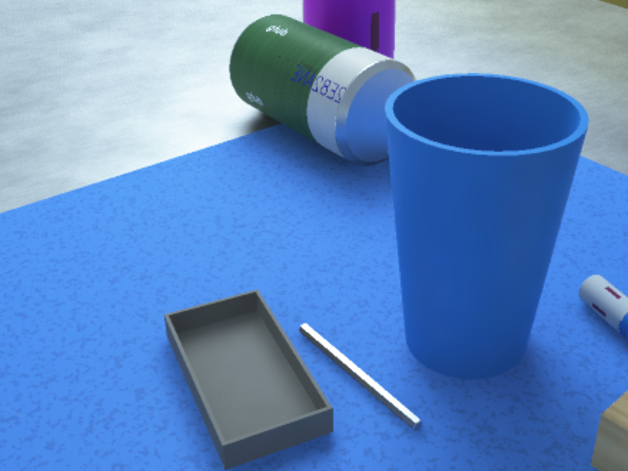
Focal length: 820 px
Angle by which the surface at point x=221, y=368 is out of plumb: 90°
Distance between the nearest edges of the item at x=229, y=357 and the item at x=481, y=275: 0.047m
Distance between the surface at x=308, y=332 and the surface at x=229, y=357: 0.035m
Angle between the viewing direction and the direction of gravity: 58°
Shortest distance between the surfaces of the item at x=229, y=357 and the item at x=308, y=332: 0.010m
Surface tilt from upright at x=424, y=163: 6°
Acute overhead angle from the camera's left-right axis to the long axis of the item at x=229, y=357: 67°
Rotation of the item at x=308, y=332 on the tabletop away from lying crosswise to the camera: 54°
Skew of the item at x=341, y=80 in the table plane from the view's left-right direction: 53°
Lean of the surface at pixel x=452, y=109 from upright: 6°
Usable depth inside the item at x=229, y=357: 0.011m
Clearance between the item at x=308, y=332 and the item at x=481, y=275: 0.024m
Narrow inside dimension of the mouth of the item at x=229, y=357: 0.039m
